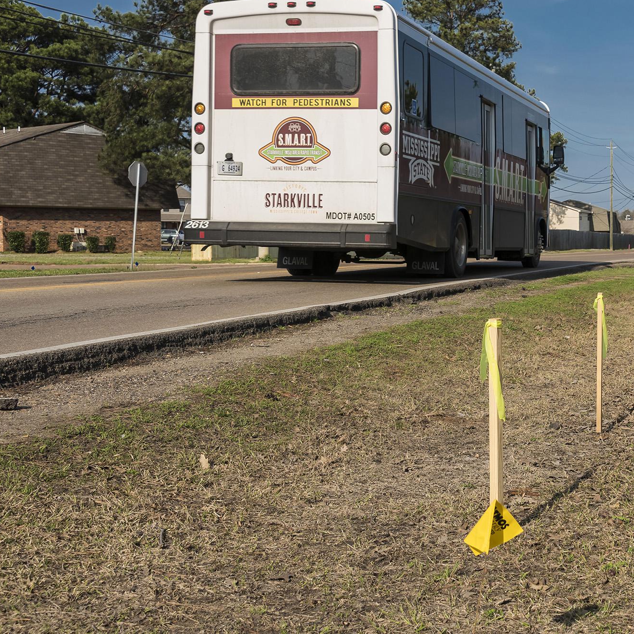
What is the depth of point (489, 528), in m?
3.449
